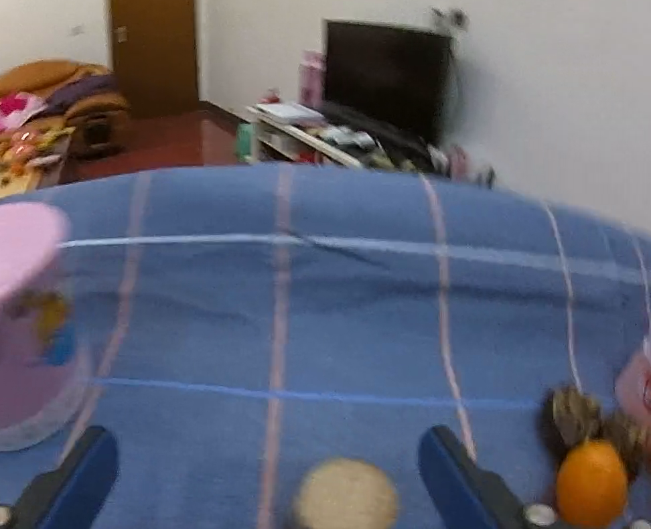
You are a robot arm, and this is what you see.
Q: Find the depth of the surface at 343,321.
[a] 21 centimetres
[b] 33 centimetres
A: a
Q: Find the depth of the surface at 85,55.
[a] 71 centimetres
[b] 147 centimetres
[c] 35 centimetres
[d] 303 centimetres
A: d
Q: Find the depth of the surface at 552,124.
[a] 221 centimetres
[b] 116 centimetres
A: b
Q: Find the depth of the surface at 357,467.
[a] 6 centimetres
[b] 12 centimetres
A: b
Q: Find the depth of the surface at 475,491.
[a] 2 centimetres
[b] 4 centimetres
[c] 8 centimetres
A: c
Q: Find the depth of the surface at 83,301.
[a] 11 centimetres
[b] 21 centimetres
[c] 70 centimetres
[d] 38 centimetres
A: b
